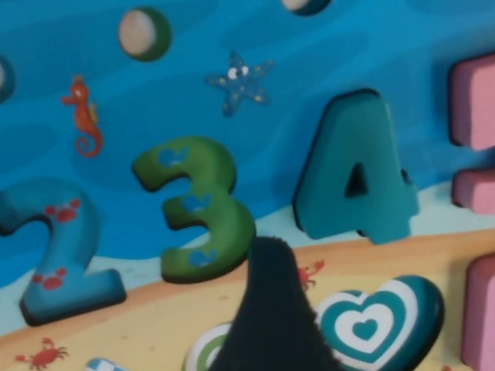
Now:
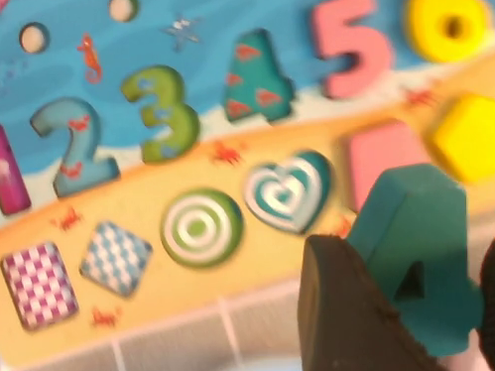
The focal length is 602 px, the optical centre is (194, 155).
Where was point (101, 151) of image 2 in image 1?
[98, 262]
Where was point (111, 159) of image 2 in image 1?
[113, 272]
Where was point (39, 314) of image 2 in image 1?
out of view
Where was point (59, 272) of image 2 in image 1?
out of view
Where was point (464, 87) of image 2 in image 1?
out of view
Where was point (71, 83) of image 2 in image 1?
[53, 158]
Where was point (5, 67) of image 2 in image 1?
out of view
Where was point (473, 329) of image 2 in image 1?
on the gripper
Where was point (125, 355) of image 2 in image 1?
out of view
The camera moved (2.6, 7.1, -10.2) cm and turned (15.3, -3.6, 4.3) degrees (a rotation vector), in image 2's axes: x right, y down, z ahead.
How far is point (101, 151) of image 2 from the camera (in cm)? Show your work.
Match in image 1: (98, 262)
Lens distortion: small
With the camera's turn undone = (98, 262) rotated by (-15.3, 3.6, -4.3) degrees = (145, 445)
Parallax in y = 445 - 151 = 294 px
Pixels from centre = 445 - 155 = 290 px
Depth = (focal length × move down - pixels from centre × move ahead) / parallax = (602 × 7.1 - 290 × (-10.2)) / 294 = (4274.2 - (-2958)) / 294 = 7232.2 / 294 = 24.6 cm
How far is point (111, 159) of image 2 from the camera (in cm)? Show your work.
Match in image 1: (113, 272)
Lens distortion: small
With the camera's turn undone = (113, 272) rotated by (-15.3, 3.6, -4.3) degrees = (162, 456)
Parallax in y = 456 - 159 = 297 px
Pixels from centre = 456 - 155 = 301 px
Depth = (focal length × move down - pixels from centre × move ahead) / parallax = (602 × 7.1 - 301 × (-10.2)) / 297 = (4274.2 - (-3070.2)) / 297 = 7344.4 / 297 = 24.7 cm
